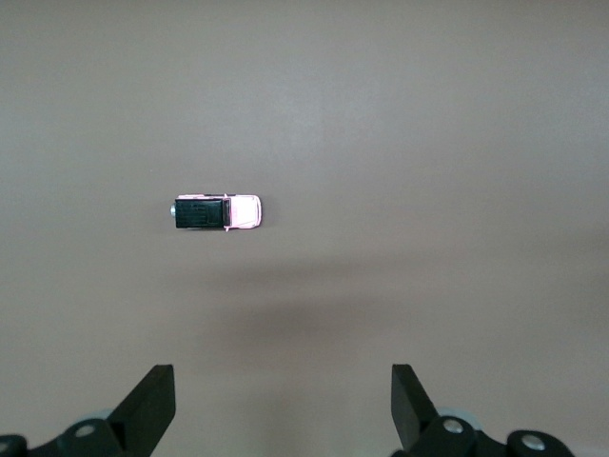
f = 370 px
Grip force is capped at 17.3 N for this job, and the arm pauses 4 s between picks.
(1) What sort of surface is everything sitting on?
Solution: A plain, smooth greyish surface
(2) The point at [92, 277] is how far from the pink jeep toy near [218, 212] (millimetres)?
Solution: 247 mm
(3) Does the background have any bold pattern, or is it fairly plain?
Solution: It is fairly plain, with only soft, blurry shadows across it.
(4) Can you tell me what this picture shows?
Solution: A small pink and black toy car is seen from above, with two dark gripper fingers at the bottom of the view.
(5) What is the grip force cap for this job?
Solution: The grip force is capped at 17.3 N.
